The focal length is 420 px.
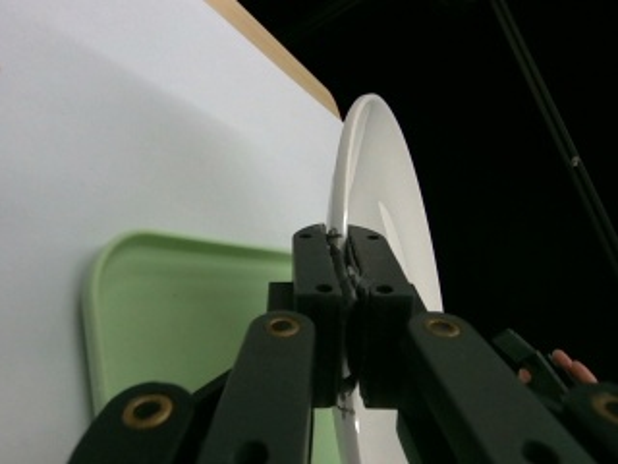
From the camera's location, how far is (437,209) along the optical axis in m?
1.150

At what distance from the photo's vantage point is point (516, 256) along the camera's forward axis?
1.105 metres

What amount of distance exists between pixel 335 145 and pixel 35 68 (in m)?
0.400

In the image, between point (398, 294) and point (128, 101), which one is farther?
point (128, 101)

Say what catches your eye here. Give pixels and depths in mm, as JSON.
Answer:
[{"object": "tray", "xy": [184, 312], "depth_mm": 215}, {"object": "plate", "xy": [385, 174], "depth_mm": 234}]

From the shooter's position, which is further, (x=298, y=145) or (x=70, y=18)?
(x=298, y=145)

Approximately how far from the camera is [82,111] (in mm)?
199

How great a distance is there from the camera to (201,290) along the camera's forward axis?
0.232 m

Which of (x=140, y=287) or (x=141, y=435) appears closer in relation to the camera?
(x=141, y=435)

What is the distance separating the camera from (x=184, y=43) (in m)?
0.304

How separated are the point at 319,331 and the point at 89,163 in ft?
0.527

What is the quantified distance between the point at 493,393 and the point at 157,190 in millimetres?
208

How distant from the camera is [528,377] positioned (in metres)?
0.453

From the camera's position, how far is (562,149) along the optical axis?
3.286 ft

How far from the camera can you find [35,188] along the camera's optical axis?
0.165 metres

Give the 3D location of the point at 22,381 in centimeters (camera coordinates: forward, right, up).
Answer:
(13.8, -9.7, -5.0)

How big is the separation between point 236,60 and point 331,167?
0.182m

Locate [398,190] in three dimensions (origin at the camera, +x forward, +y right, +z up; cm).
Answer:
(24.3, 5.2, 2.4)
